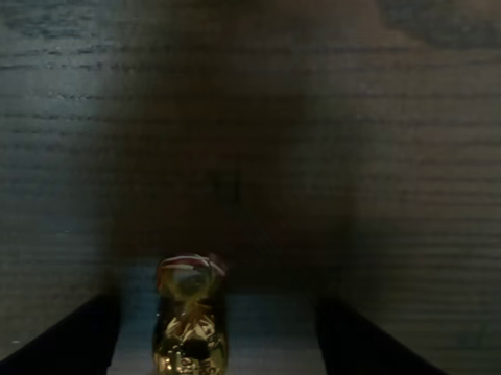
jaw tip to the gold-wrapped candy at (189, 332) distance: 2 centimeters.
